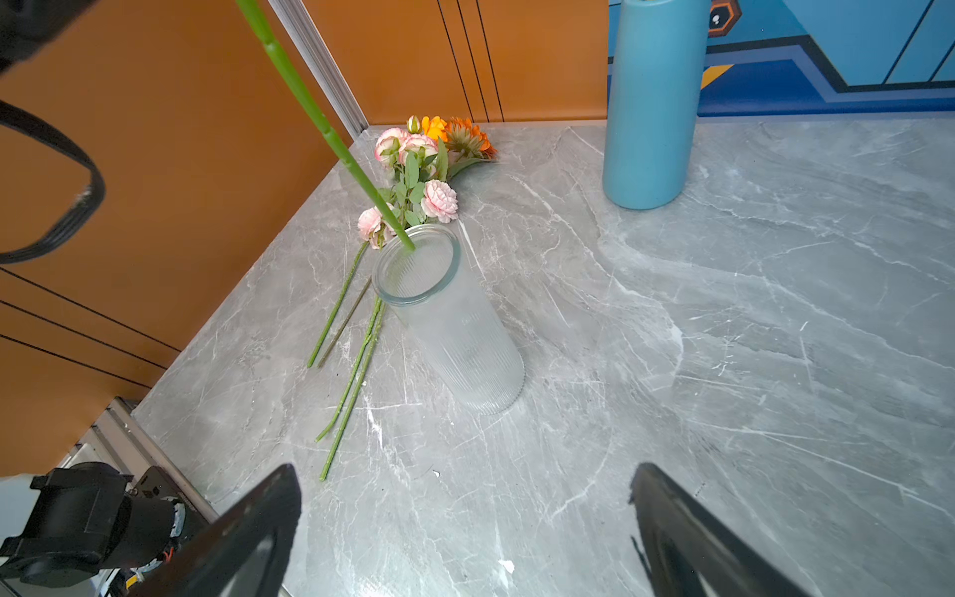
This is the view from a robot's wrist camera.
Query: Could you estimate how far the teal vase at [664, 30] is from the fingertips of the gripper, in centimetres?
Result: 37.4 cm.
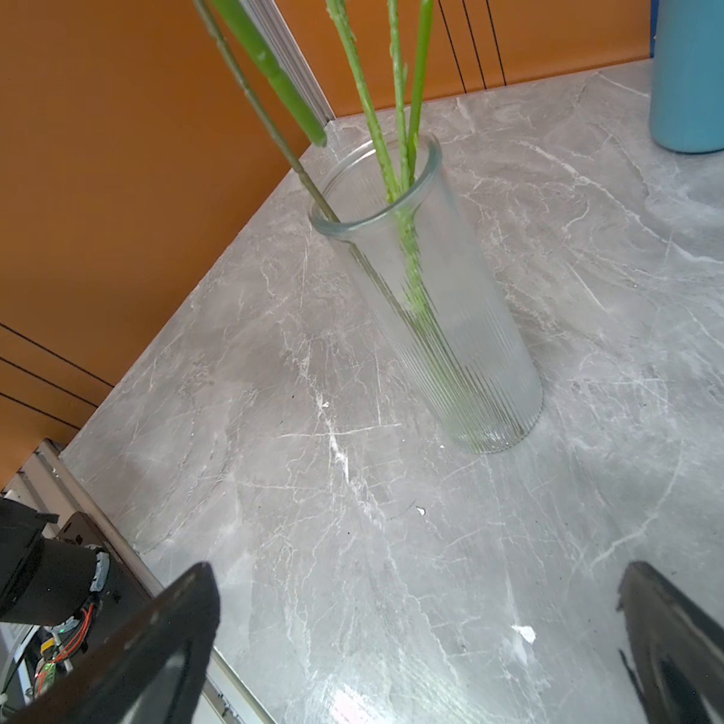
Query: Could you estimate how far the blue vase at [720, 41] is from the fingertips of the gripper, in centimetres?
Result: 41.4 cm.
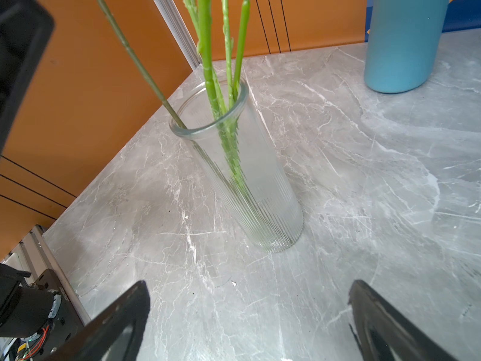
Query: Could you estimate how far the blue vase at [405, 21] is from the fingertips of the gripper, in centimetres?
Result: 37.5 cm.
